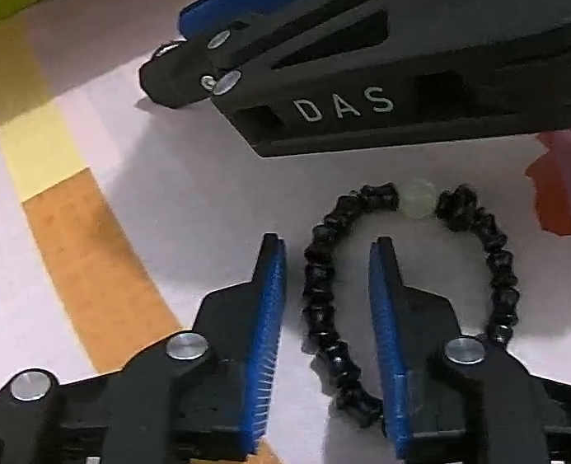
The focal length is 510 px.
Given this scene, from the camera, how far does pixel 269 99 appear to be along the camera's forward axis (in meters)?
0.091

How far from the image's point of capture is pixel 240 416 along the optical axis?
0.242 feet

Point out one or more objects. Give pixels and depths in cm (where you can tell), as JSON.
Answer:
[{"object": "patterned mat", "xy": [18, 179], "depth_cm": 15.0}, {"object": "black bead bracelet", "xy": [500, 258]}]

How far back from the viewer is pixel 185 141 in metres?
0.157

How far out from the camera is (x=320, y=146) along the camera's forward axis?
96 millimetres

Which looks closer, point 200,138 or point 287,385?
point 287,385

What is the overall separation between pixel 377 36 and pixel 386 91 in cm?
1.2

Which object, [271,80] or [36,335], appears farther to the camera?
[36,335]

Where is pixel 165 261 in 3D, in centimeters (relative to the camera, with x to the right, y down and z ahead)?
(-3.3, 0.9, 13.6)

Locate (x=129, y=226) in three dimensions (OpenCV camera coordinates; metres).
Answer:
(-0.045, -0.001, 0.142)

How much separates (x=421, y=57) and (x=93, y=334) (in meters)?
0.104

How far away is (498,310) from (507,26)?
83 millimetres

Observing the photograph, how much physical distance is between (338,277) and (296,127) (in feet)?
0.170

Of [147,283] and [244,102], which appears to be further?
[147,283]

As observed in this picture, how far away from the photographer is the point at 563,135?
15.6cm

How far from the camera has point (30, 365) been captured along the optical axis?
0.120 metres

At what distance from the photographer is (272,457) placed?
0.111 meters

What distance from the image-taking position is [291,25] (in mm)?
101
